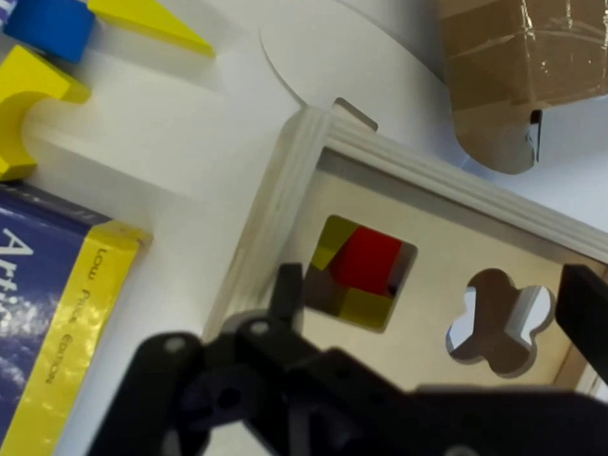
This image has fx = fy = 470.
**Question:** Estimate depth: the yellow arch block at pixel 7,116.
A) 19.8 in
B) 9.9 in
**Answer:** B)

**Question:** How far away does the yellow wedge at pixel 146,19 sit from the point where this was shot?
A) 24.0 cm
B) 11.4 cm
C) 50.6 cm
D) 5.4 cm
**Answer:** A)

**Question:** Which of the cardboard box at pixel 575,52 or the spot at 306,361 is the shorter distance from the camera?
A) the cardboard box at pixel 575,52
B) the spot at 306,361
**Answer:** B)

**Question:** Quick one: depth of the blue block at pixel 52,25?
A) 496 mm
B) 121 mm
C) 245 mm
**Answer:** C)

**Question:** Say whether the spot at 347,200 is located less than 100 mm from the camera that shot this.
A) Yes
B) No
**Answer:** B)

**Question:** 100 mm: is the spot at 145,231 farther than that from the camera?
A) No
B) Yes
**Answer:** B)

